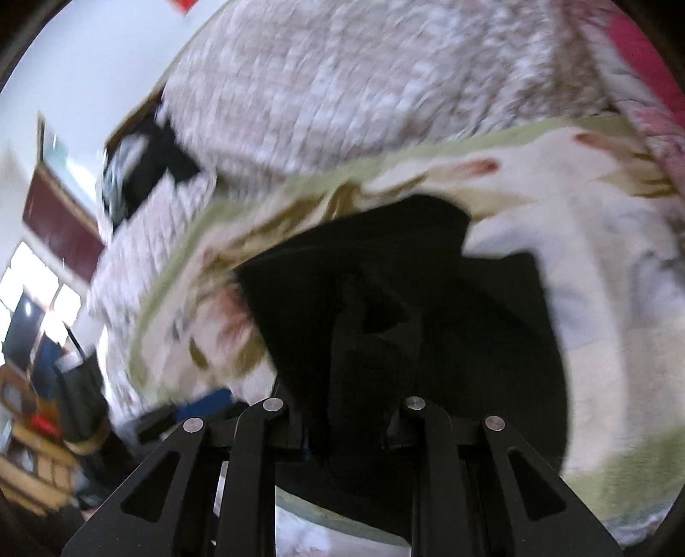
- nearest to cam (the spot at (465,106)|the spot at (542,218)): spot at (542,218)
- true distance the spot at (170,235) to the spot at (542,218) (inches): 25
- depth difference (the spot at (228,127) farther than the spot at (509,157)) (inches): 9
